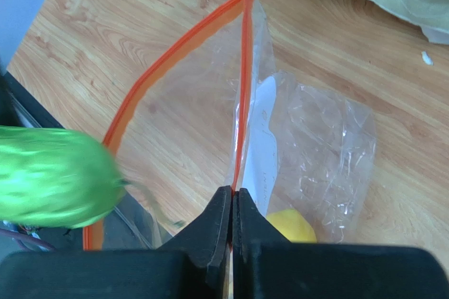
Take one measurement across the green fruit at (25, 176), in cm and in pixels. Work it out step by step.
Physical size ≈ 4.3 cm
Endpoints: (24, 224), (28, 128)
Apparent size = √((28 - 24)² + (224 - 128)²) = 96 px
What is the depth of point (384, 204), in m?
0.306
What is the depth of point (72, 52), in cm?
51.4
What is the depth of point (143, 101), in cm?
44.1
